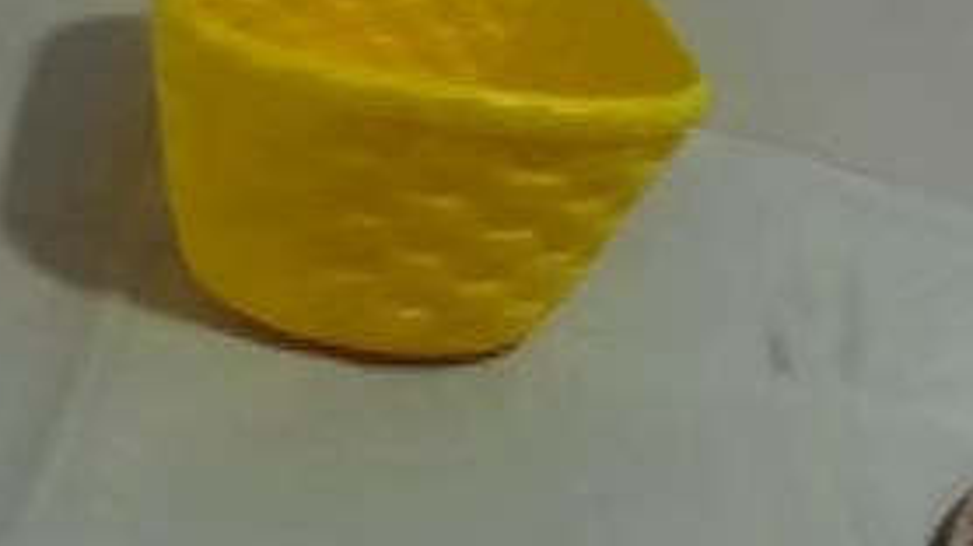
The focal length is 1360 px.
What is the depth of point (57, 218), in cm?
49.8
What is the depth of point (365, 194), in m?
0.423
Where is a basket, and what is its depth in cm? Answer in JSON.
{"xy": [432, 96], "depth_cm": 39.6}
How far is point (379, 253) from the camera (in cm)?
43.9
